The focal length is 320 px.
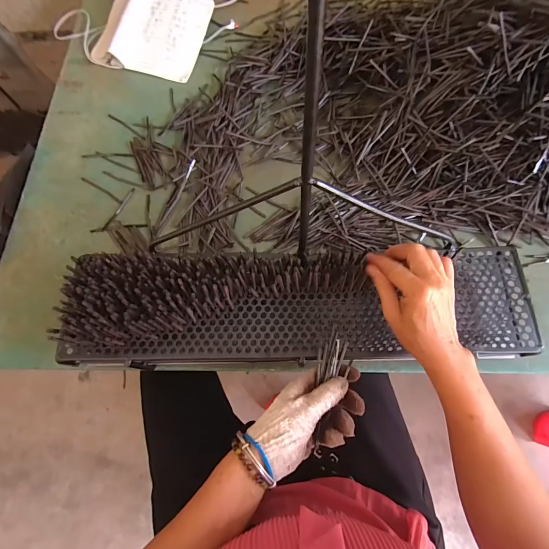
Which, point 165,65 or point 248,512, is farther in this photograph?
point 165,65

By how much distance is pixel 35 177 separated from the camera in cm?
61.0

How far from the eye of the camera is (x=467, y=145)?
487 millimetres

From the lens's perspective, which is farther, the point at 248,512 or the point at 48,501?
the point at 48,501

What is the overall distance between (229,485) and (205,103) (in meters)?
0.642

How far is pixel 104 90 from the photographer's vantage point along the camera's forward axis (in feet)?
2.225

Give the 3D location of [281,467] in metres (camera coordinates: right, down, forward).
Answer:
(0.008, 0.194, 0.319)

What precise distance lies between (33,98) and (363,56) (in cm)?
144.5

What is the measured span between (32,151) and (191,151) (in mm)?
298

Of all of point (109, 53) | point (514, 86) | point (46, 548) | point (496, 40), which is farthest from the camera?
point (46, 548)

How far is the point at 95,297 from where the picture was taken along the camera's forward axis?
0.397 metres

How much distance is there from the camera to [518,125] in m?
0.476

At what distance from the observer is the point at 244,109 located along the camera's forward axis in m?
0.627

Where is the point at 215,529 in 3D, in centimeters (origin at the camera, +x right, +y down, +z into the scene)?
(-5.4, 23.7, 29.7)

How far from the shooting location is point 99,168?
0.610 m

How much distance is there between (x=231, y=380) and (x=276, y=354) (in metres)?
0.697

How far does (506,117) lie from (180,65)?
2.050ft

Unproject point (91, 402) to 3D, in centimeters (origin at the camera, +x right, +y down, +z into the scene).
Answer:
(-57.7, 40.6, 103.9)

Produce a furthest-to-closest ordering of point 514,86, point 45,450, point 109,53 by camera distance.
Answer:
point 45,450 → point 109,53 → point 514,86

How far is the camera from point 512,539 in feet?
0.910

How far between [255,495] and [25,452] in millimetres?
1127

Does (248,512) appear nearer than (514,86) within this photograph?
Yes

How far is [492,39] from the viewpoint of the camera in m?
0.452
